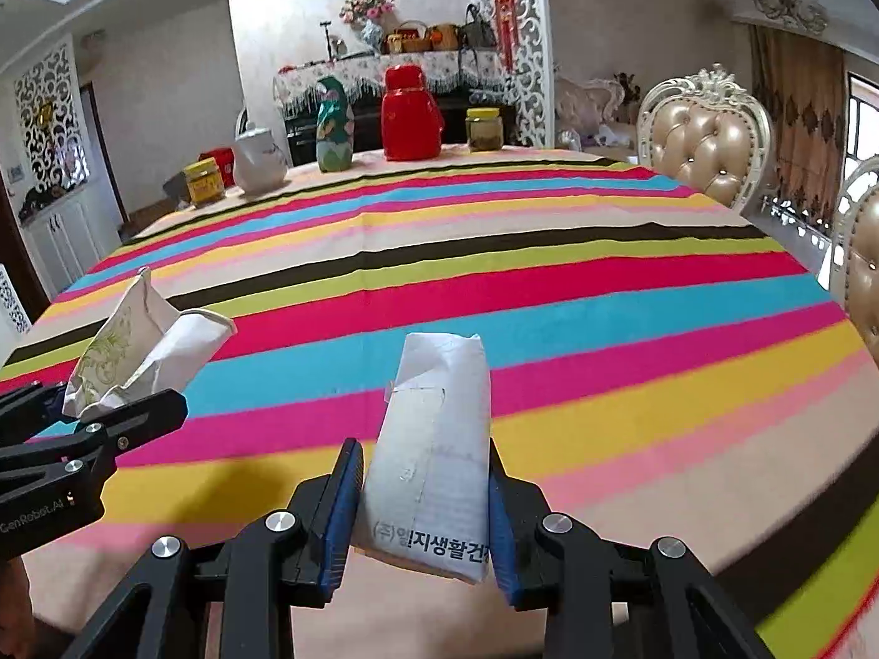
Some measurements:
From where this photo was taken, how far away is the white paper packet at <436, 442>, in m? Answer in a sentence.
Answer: The white paper packet at <436, 442> appears at a camera distance of 0.101 m.
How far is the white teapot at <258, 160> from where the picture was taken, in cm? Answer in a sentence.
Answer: The camera is separated from the white teapot at <258, 160> by 69.2 cm.
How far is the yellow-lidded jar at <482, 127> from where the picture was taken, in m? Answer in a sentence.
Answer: Looking through the camera, the yellow-lidded jar at <482, 127> is about 0.786 m away.
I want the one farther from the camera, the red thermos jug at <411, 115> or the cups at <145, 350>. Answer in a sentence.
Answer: Ranking the red thermos jug at <411, 115> and the cups at <145, 350> by depth, the farther comes out as the red thermos jug.
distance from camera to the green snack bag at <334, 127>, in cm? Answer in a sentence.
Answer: The green snack bag at <334, 127> is at a depth of 74.0 cm.
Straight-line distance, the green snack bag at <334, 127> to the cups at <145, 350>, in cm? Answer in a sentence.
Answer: In the real scene, the green snack bag at <334, 127> and the cups at <145, 350> are separated by 77.9 cm, point to point.
